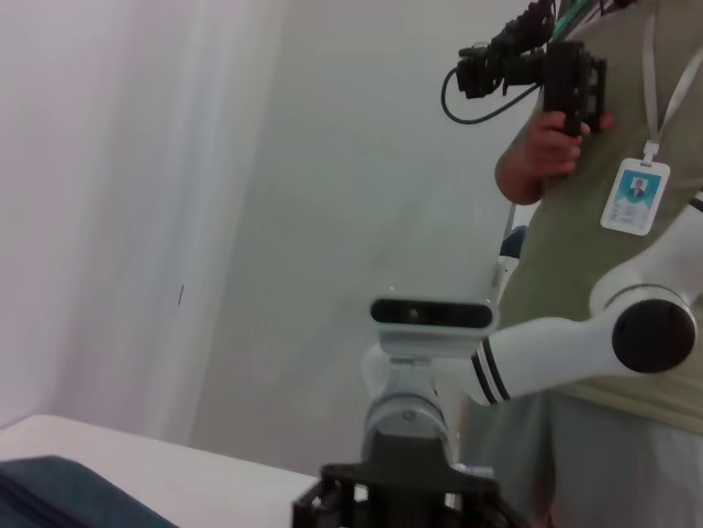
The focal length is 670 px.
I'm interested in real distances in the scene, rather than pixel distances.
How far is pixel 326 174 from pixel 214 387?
2.040 feet

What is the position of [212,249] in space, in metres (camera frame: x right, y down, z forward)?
(-0.296, -0.040, 1.503)

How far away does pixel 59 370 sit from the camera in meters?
0.900

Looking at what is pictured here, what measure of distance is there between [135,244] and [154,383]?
0.364 metres

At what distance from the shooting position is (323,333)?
1742mm

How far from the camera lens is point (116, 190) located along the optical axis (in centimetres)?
94.8

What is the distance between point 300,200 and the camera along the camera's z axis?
172.5cm

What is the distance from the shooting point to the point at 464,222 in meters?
1.762

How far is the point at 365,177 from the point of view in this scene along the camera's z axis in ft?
5.692

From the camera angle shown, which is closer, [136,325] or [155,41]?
[155,41]

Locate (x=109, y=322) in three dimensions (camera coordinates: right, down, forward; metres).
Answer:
(-0.358, 0.085, 1.025)

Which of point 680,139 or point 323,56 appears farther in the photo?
point 323,56

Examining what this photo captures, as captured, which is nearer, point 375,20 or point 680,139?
point 680,139

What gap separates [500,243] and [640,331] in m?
1.186

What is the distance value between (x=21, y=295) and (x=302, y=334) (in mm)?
1017

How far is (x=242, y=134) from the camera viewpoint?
1542 millimetres

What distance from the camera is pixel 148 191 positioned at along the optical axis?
3.491 ft
